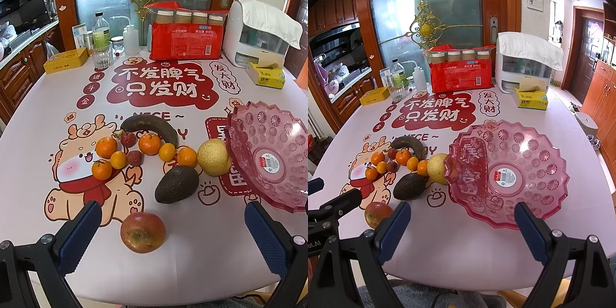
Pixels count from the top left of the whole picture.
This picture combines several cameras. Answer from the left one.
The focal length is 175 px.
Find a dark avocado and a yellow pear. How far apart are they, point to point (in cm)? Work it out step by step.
Dark avocado: pixel (176, 184), depth: about 27.9 cm
Yellow pear: pixel (213, 157), depth: about 29.0 cm
Gap in the image plane: about 7.7 cm
Depth gap = 29.0 - 27.9 = 1.1 cm
Total distance = sqrt(gap in the image plane^2 + depth gap^2) = sqrt(7.7^2 + 1.1^2) = 7.8 cm
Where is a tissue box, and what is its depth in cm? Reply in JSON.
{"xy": [266, 76], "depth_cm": 51.6}
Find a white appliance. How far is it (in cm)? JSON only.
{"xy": [260, 35], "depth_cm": 47.6}
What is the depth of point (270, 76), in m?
0.517
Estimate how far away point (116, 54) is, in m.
0.606
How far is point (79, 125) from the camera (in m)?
0.394
